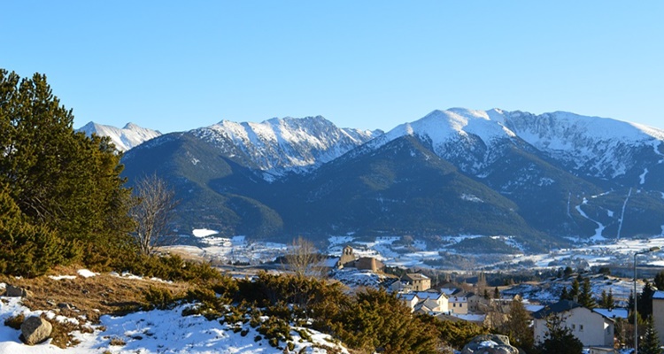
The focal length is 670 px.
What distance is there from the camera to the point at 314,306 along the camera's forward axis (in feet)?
66.2

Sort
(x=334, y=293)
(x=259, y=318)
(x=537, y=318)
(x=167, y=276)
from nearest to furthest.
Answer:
(x=259, y=318) → (x=334, y=293) → (x=167, y=276) → (x=537, y=318)

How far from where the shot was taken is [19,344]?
15.0m

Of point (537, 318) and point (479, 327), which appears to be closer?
point (479, 327)

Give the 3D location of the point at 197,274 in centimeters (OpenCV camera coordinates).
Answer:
(-591, 431, 2969)

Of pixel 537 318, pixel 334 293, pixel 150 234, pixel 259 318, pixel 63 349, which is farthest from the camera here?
pixel 537 318

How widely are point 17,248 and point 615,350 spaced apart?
40.3 m

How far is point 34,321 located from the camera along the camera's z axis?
15.3 metres

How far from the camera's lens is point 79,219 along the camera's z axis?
26.4 metres

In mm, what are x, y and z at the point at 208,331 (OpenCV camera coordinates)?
(-3163, 3956, 17266)

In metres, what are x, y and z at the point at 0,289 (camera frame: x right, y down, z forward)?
(-8.94, 3.04, 18.19)

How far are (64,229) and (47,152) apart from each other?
3009 millimetres

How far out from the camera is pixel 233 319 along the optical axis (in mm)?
17984

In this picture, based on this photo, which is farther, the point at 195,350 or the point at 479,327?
the point at 479,327

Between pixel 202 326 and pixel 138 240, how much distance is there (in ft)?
85.3

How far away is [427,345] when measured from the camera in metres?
21.0

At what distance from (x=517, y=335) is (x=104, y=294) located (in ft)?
119

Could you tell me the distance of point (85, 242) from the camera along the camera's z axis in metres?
26.5

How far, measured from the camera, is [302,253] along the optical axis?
62094mm

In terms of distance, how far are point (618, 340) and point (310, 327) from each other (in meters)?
52.1

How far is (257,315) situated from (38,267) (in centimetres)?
698

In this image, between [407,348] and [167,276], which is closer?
[407,348]

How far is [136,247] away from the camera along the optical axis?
120 ft
